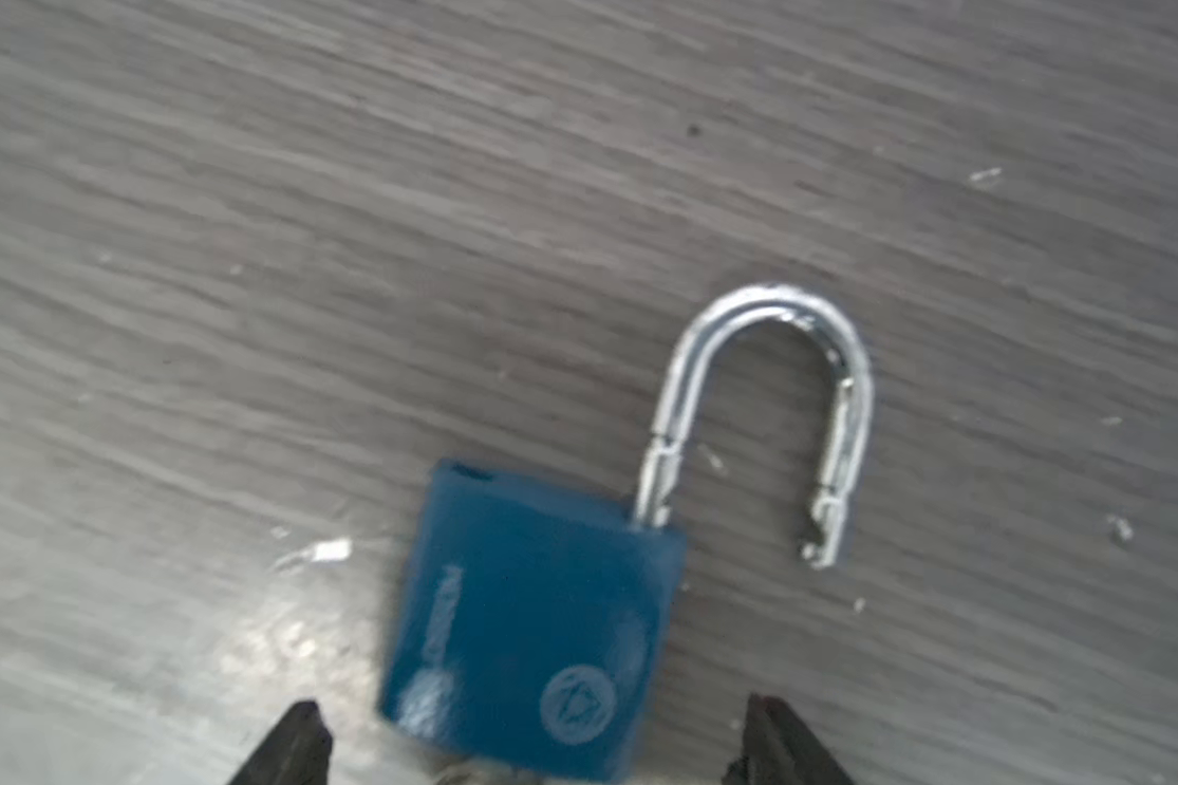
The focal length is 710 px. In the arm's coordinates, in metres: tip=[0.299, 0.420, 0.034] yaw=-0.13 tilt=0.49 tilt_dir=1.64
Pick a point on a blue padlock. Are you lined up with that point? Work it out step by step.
Blue padlock: at (546, 572)
Going straight down, the gripper lands at: (534, 727)
Gap right in the image: about 0.002 m
Gap up in the image: about 0.019 m
Image right, in the arm's axes = (cos(yaw), sin(yaw)) = (cos(-0.13), sin(-0.13)) = (0.992, -0.130)
Image up, in the arm's axes = (-sin(yaw), cos(yaw)) = (0.130, 0.992)
Move = gap right * image right + gap up * image up = 0.002 * (0.992, -0.130) + 0.019 * (0.130, 0.992) = (0.004, 0.019) m
Goal = tip + move = (0.299, 0.420) + (0.004, 0.019) = (0.303, 0.439) m
Distance to move = sqrt(0.004^2 + 0.019^2) = 0.019 m
Lined up (within 0.02 m)? 0.019 < 0.02, so yes
